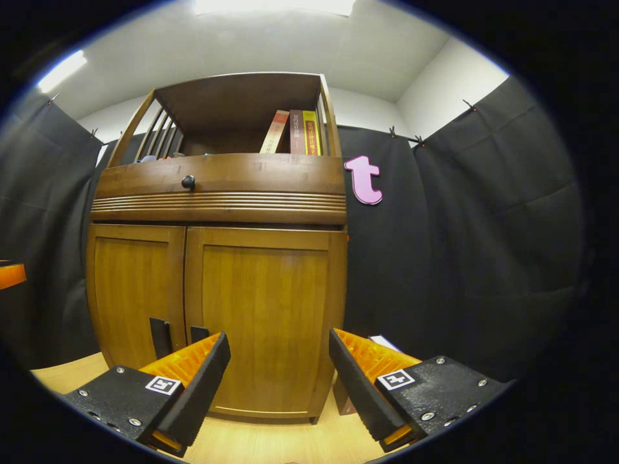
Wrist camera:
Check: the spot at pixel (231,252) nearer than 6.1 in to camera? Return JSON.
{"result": false}
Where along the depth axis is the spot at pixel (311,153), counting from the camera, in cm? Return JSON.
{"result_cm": 58.2}
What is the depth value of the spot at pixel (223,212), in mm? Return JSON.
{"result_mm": 345}
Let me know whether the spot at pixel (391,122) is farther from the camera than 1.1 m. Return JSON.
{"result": true}
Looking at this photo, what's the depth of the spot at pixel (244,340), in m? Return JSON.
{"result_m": 0.315}
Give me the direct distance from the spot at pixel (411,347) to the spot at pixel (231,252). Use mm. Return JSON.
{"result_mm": 1178}
